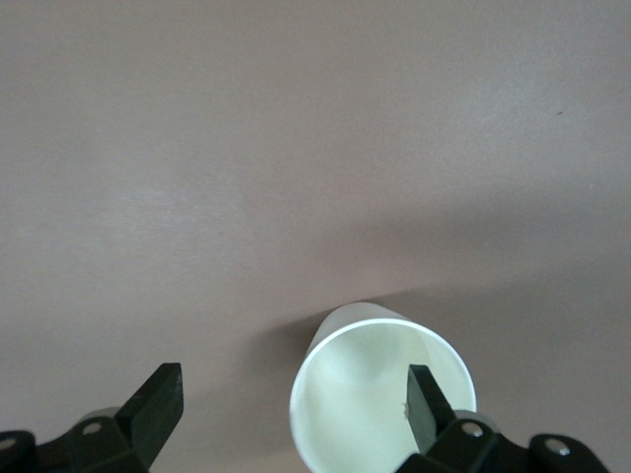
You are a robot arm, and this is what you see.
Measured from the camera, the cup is 23.8 centimeters away.
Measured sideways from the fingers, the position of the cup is 3.5 centimeters right.
